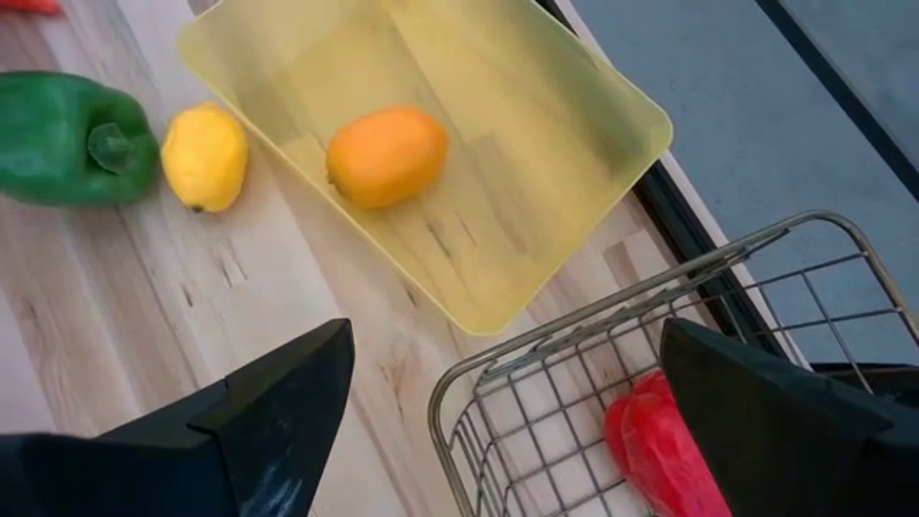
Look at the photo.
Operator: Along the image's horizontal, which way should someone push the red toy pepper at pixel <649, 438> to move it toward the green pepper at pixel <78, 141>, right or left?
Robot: Left
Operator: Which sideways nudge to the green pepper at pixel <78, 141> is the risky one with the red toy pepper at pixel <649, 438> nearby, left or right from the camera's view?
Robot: Right
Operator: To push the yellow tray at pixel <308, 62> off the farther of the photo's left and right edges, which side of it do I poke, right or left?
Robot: Left
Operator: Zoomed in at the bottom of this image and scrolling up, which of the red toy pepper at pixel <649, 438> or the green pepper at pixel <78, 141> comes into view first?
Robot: The red toy pepper
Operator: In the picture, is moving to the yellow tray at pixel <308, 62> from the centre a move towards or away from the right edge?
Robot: Away from
